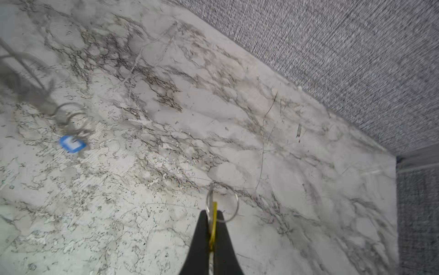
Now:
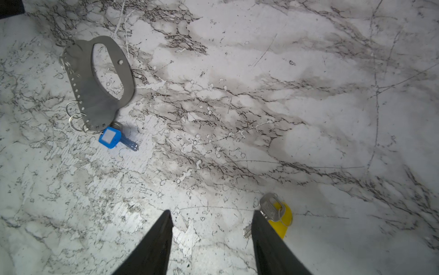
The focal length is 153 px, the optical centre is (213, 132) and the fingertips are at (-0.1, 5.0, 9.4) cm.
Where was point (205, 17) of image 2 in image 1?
[184, 92]
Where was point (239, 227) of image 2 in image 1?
[184, 218]
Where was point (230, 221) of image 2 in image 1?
[178, 214]
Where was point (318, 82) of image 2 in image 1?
[237, 141]
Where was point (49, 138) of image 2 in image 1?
[45, 140]
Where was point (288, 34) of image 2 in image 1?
[227, 113]
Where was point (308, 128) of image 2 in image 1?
[230, 164]
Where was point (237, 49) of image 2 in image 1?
[199, 114]
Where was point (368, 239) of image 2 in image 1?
[252, 228]
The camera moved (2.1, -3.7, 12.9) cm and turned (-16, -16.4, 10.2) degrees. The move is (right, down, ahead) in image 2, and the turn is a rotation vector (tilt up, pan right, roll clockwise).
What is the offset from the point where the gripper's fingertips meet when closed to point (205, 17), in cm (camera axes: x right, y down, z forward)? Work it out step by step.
In image 1: (184, 92)
Lens distortion: small, but non-square pixels can throw off triangulation
Estimated depth ≈ 22.2 cm
Right of the camera ≈ -1.1 cm
Down from the camera ≈ -15.5 cm
Offset = (right, down, depth) - fingertips = (-1.1, -15.5, 22.2) - (-0.1, 5.0, 9.4) = (-1.0, -20.5, 12.8) cm
Is that point where the fingertips would close? no
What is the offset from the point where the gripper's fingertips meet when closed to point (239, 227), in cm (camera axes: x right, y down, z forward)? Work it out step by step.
In image 1: (184, 218)
Lens distortion: small
Corrected for the turn = (184, 218) rotated by (16, 16.4, -10.2) degrees = (239, 168)
Shift in y = 168 - 227 = -59 px
Pixels from centre = 168 - 132 = 36 px
Depth = (focal length * move down - pixels from centre * move ahead) / shift = (153 * (-3.7) - 36 * 12.9) / (-59) = (-566.1 - 464.4) / (-59) = -1030.5 / (-59) = 17.5 cm
Right of the camera ≈ 3.1 cm
Down from the camera ≈ 10.2 cm
Offset = (right, down, depth) - fingertips = (3.1, 10.2, 17.5) - (-0.1, 5.0, 9.4) = (3.2, 5.2, 8.1) cm
Is that point where the fingertips would close? no
